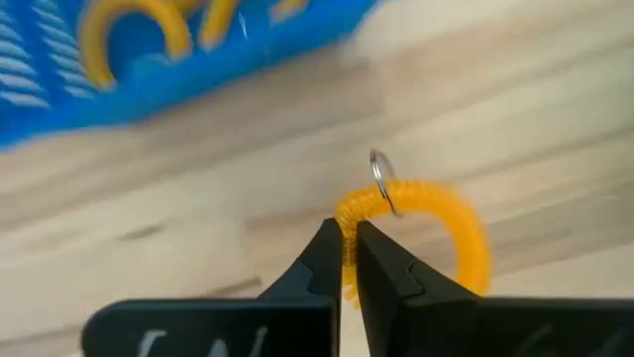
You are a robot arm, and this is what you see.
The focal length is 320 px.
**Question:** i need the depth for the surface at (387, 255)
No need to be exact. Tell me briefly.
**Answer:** Looks like 3 in.

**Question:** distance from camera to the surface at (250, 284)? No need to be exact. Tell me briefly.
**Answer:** Depth: 6 in.

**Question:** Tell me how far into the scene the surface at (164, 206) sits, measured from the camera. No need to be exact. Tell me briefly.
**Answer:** It's about 6 in away.

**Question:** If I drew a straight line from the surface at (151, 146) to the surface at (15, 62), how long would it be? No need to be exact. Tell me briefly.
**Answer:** Around 2 in, point to point.

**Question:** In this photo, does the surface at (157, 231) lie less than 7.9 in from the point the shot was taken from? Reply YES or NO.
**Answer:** YES

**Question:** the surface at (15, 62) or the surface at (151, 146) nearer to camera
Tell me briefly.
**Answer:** That's the surface at (15, 62).

